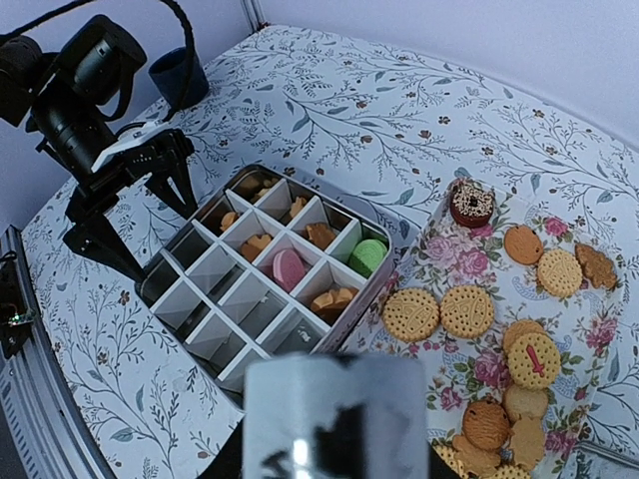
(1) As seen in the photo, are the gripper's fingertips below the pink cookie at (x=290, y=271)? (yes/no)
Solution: yes
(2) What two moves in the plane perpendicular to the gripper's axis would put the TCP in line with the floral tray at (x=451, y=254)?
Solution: right by 12.3 cm, down by 5.7 cm
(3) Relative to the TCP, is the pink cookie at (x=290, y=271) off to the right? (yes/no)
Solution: no
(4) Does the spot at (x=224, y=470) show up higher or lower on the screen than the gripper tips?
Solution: lower
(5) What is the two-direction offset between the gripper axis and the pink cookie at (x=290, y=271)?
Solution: left by 2.6 cm, down by 5.9 cm
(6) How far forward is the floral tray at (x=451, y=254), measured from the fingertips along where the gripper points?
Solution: approx. 20.6 cm
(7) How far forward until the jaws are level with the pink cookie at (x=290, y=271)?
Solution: approx. 18.2 cm
